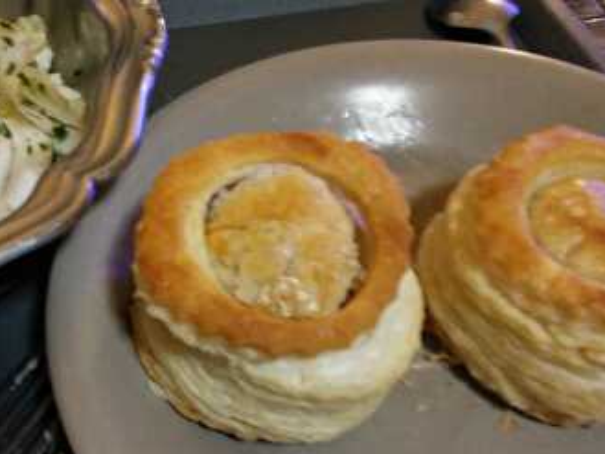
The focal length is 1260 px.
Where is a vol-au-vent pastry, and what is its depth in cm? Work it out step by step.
Location: (274, 287)
Endpoints: (274, 136), (278, 438)
Size in the image = √((278 − 274)² + (438 − 136)²) = 302 px
True size ≈ 8.7 cm
Depth = focal length × true size ÷ size in the image = 1260 × 8.7 ÷ 302 = 36.3 cm
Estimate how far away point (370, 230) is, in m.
0.369
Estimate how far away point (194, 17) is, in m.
0.539
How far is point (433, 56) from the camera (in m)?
0.455
